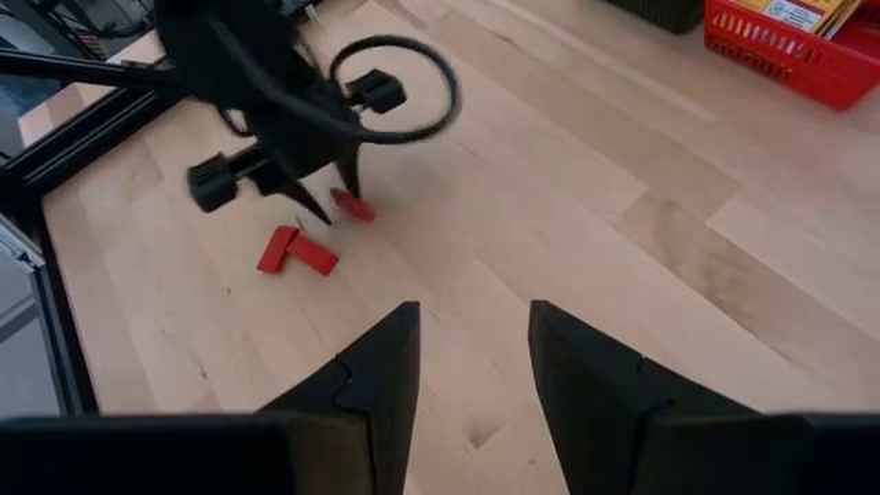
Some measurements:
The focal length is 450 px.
[request] Advance the TCP 170 millimeters along its approach direction: would it remain short of the red tray at (x=822, y=68)?
A: No B: Yes
[reply] B
[request] How far does the red tray at (x=822, y=68) sit to either side of the jaws?
A: right by 283 millimeters B: left by 283 millimeters
[reply] A
[request] Up or down, and how much, to bring the fingers in line with the red tray at (x=822, y=68) in the wrist camera picture?
A: down by 63 millimeters B: up by 63 millimeters
[reply] B
